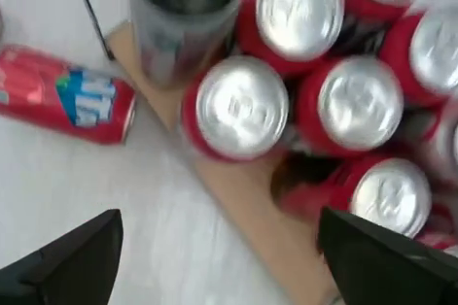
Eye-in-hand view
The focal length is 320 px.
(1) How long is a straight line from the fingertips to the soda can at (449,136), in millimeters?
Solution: 200 mm
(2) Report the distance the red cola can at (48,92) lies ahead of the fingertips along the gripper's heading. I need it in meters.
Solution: 0.175 m
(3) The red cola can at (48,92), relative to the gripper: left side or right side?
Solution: left
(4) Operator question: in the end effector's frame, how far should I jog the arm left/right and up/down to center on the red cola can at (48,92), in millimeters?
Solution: 128 mm left, 29 mm up
